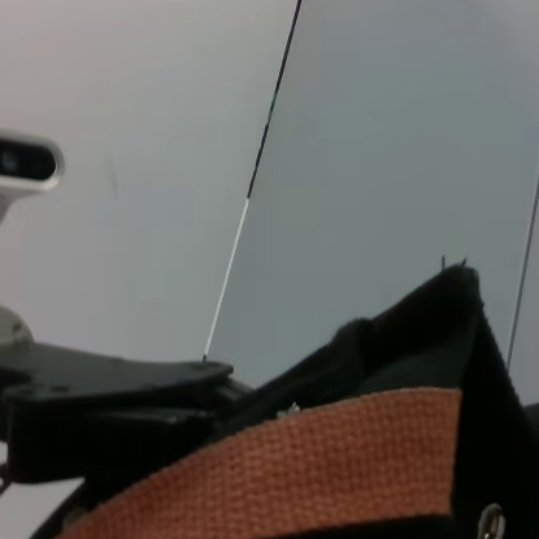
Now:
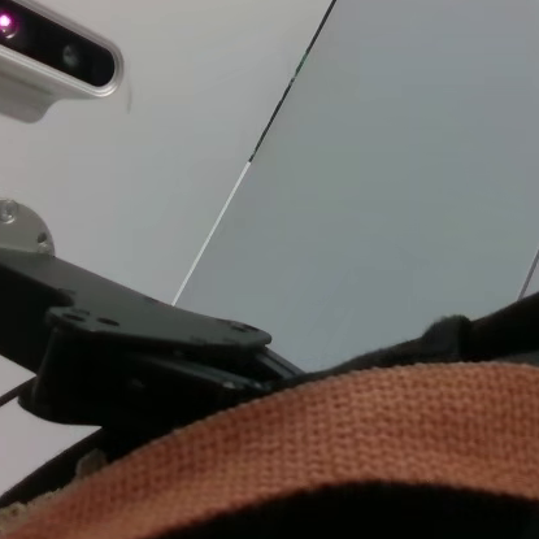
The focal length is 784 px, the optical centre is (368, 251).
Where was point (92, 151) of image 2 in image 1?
[84, 237]
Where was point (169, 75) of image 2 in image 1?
[140, 148]
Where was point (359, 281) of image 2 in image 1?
[362, 299]
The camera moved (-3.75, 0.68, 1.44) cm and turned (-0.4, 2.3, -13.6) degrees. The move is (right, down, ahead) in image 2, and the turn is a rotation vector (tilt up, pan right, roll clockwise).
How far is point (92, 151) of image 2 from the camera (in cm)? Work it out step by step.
In image 1: (84, 237)
Lens distortion: small
Corrected for the turn = (84, 237) rotated by (0.4, -2.3, 13.6) degrees = (60, 160)
Parallax in x = 60 − 92 = -32 px
Pixels from centre = 60 − 368 = -308 px
Depth = (focal length × move right − pixels from centre × move ahead) ÷ parallax = (784 × (-3.75) − (-308) × 1.44) ÷ (-32) = (-2940 − (-443.52)) ÷ (-32) = -2496.48 ÷ (-32) = 78.0 cm
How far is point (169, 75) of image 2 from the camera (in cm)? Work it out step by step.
In image 1: (140, 148)
Lens distortion: small
Corrected for the turn = (140, 148) rotated by (0.4, -2.3, 13.6) degrees = (137, 86)
Parallax in x = 137 − 169 = -32 px
Pixels from centre = 137 − 368 = -231 px
Depth = (focal length × move right − pixels from centre × move ahead) ÷ parallax = (784 × (-3.75) − (-231) × 1.44) ÷ (-32) = (-2940 − (-332.64)) ÷ (-32) = -2607.36 ÷ (-32) = 81.5 cm
